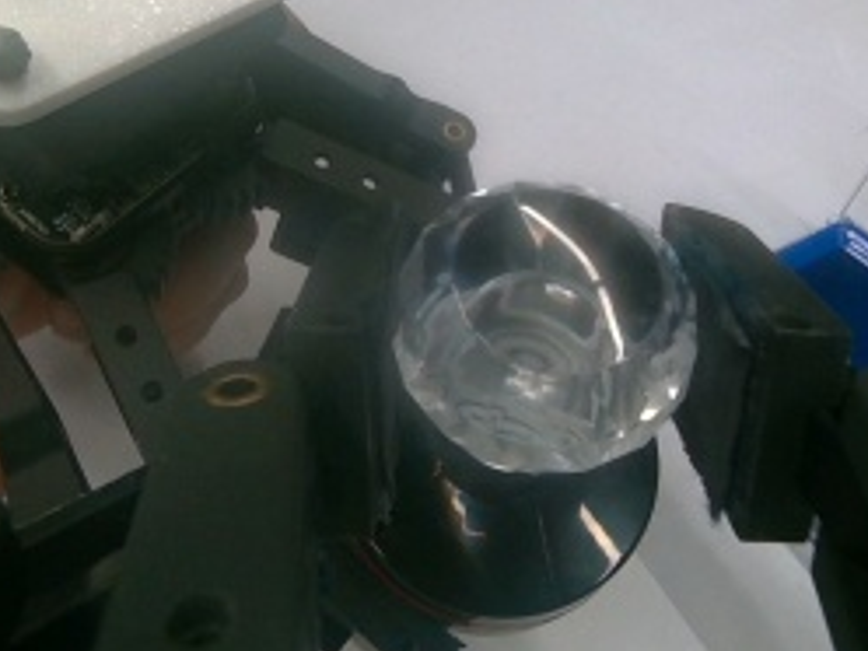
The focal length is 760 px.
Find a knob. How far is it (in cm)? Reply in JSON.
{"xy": [544, 323], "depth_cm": 8.5}
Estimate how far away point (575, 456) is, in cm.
8.0
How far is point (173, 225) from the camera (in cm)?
13.7
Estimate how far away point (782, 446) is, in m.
0.077
